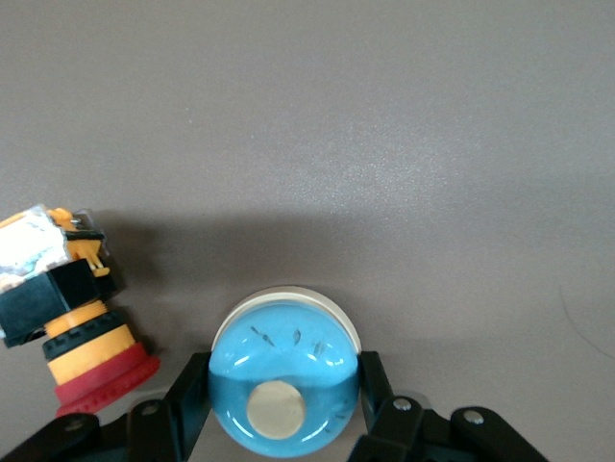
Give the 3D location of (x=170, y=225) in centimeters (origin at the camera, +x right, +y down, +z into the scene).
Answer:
(-6.0, -0.3, 16.1)

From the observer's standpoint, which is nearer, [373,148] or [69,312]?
[69,312]

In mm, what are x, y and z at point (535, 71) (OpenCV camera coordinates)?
(100, -71, 162)

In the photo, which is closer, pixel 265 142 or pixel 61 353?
pixel 61 353

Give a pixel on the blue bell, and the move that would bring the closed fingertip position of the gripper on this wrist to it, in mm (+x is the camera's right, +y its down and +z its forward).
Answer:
(283, 368), offset (2, -14, -38)

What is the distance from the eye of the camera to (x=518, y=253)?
0.544 feet

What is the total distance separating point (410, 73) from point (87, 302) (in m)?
0.160

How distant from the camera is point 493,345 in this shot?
0.550 ft

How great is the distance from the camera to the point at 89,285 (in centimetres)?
13.8

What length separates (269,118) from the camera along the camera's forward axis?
0.160m

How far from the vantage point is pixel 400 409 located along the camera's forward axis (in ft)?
0.360

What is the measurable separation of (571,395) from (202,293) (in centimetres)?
17.5

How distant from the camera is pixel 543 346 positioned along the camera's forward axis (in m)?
0.168

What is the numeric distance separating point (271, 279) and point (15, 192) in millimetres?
115

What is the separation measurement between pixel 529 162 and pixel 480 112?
3.1 cm

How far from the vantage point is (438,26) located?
160 millimetres

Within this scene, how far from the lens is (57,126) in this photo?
15.7 centimetres
